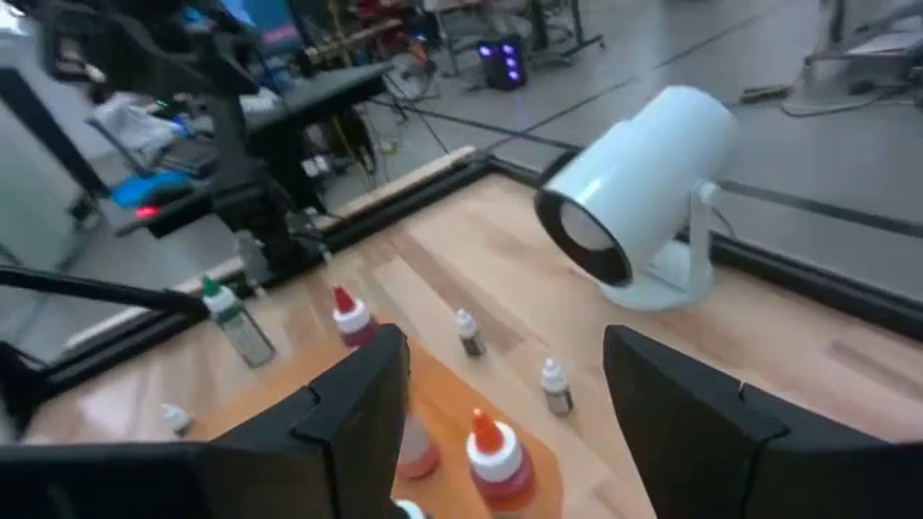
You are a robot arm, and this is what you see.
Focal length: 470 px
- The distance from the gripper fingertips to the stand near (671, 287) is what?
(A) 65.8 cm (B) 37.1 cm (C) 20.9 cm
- (B) 37.1 cm
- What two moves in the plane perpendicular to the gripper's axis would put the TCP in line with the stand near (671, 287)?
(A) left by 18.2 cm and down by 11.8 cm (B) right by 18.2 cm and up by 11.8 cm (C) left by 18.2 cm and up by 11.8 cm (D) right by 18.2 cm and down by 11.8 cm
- (D) right by 18.2 cm and down by 11.8 cm
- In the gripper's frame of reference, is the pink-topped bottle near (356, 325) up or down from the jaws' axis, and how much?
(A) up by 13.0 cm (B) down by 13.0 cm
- (B) down by 13.0 cm
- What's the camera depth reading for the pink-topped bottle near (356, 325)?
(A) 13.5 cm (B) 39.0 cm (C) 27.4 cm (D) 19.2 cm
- (B) 39.0 cm
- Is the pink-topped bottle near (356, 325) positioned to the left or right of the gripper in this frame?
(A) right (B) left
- (B) left
